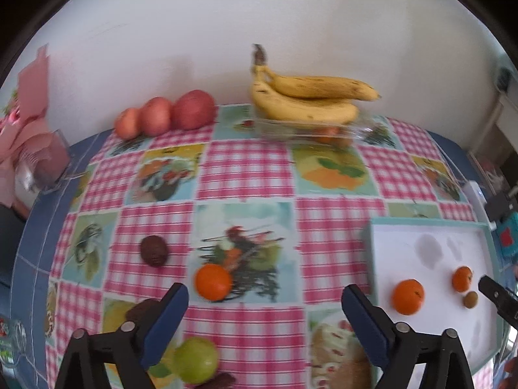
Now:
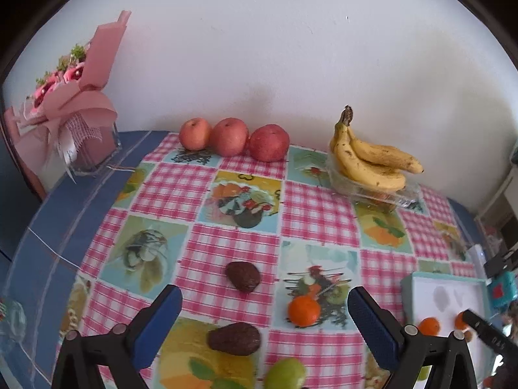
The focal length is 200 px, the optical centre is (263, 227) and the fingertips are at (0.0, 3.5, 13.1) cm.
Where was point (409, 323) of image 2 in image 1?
[372, 290]
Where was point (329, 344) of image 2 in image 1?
[254, 322]
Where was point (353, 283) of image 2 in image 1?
[287, 242]
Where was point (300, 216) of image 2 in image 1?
[220, 174]
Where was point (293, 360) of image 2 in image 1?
[200, 340]
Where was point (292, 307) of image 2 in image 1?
[197, 278]
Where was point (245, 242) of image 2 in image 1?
[161, 215]
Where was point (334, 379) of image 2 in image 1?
[264, 365]
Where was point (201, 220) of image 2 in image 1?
[127, 203]
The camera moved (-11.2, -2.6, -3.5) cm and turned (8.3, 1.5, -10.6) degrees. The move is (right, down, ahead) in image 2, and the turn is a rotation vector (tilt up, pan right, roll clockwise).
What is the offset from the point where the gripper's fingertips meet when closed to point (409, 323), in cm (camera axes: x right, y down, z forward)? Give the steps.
Match in image 1: (372, 290)
Lens distortion: too large to triangulate
Estimated depth ≈ 19.8 cm
Right of the camera ≈ 20.2 cm
Down from the camera ≈ 13.2 cm
Offset = (right, down, depth) − fingertips = (20.2, 13.2, 19.8) − (0.0, 3.5, 13.1) = (20.2, 9.7, 6.7) cm
If I closed now, would that point be between the fingertips? no
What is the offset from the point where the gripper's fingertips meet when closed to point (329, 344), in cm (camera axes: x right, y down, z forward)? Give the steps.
Match in image 1: (254, 322)
Lens distortion: too large to triangulate
Estimated depth ≈ 20.1 cm
Right of the camera ≈ 8.0 cm
Down from the camera ≈ 14.1 cm
Offset = (right, down, depth) − fingertips = (8.0, 14.1, 20.1) − (0.0, 3.5, 13.1) = (8.0, 10.6, 7.0) cm
If I closed now, would that point be between the fingertips? no
